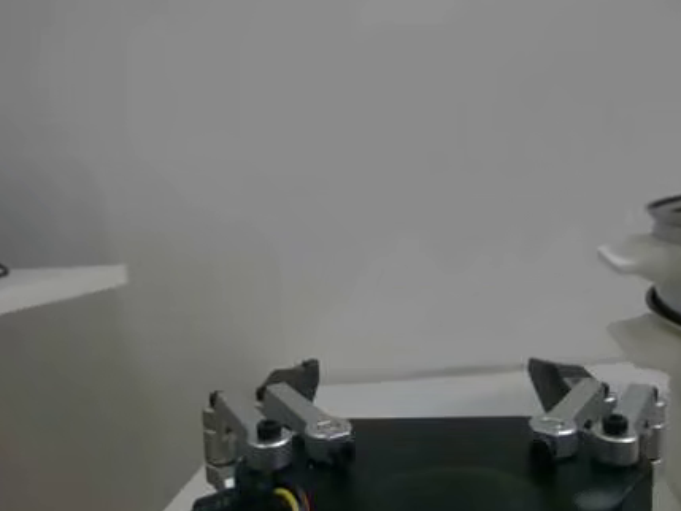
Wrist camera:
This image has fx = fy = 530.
<question>Estimate, in the real 3D scene, the distance from the spot at <50, 227> to the spot at <29, 491>. [cm]</question>
<answer>42.7</answer>
<question>What distance is the spot at <191, 430> from the camera at in cm?</question>
<answer>80.3</answer>
<question>does the spot at <29, 491> sit further than 40 cm away from the lens
True or false?</question>
<answer>true</answer>
<question>Need depth of the spot at <278, 34> from the camera. [cm]</question>
<answer>68.4</answer>
<question>The spot at <488, 162> and the spot at <92, 343>: which of them is farther from the lens?</question>
<answer>spot at <92, 343></answer>
